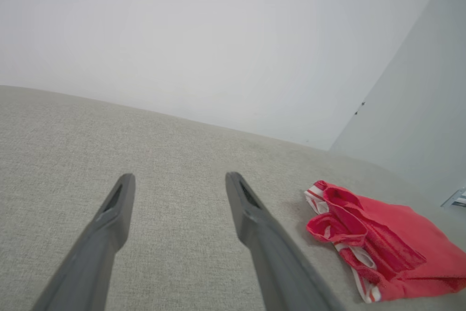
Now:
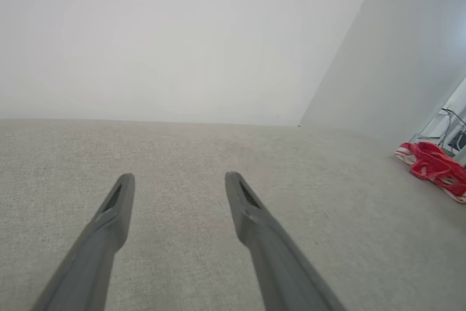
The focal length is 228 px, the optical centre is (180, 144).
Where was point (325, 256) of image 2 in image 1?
[302, 216]
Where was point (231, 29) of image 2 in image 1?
[272, 61]
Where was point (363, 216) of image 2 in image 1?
hidden
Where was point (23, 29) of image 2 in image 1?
[119, 42]
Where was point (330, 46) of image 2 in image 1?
[362, 86]
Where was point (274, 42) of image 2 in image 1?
[308, 76]
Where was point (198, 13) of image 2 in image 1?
[245, 46]
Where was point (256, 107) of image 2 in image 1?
[286, 129]
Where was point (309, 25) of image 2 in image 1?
[342, 66]
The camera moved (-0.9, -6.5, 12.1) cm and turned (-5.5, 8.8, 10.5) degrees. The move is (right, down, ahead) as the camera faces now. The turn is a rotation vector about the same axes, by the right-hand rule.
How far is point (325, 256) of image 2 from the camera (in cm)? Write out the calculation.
Match in image 1: (302, 216)
Lens distortion: small
Corrected for the turn = (302, 216) rotated by (5.5, -8.8, -10.5) degrees = (266, 170)
Disparity in y = 170 - 256 = -86 px
Pixels from centre = 170 - 144 = 26 px
Depth = (focal length · move down - pixels from centre · move ahead) / disparity = (228 · (-6.5) - 26 · 12.1) / (-86) = (-1482 - 314.6) / (-86) = -1796.6 / (-86) = 20.9 cm
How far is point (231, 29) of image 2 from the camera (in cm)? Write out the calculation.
Match in image 1: (272, 61)
Lens distortion: small
Corrected for the turn = (272, 61) rotated by (5.5, -8.8, -10.5) degrees = (218, 27)
Disparity in x = 218 - 231 = -13 px
Pixels from centre = 218 - 180 = 38 px
Depth = (focal length · move right - pixels from centre · move ahead) / disparity = (228 · (-0.9) - 38 · 12.1) / (-13) = (-205.2 - 459.8) / (-13) = -665 / (-13) = 51.2 cm
